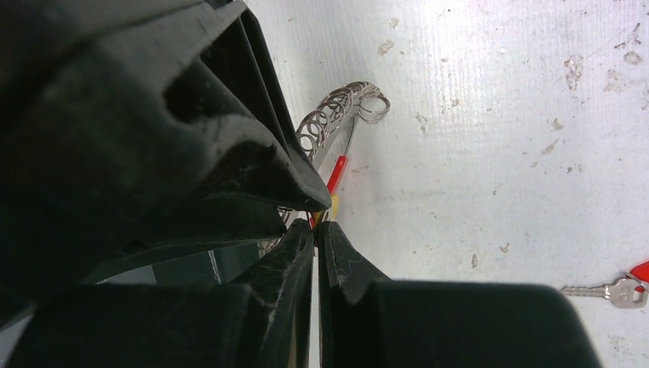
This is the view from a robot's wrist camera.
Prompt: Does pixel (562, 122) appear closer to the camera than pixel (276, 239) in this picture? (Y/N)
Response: N

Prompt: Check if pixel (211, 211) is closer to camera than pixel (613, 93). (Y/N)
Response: Y

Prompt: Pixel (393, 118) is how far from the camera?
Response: about 24.6 cm

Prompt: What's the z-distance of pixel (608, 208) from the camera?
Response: about 22.9 cm

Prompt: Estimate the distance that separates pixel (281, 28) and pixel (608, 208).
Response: about 26.7 cm

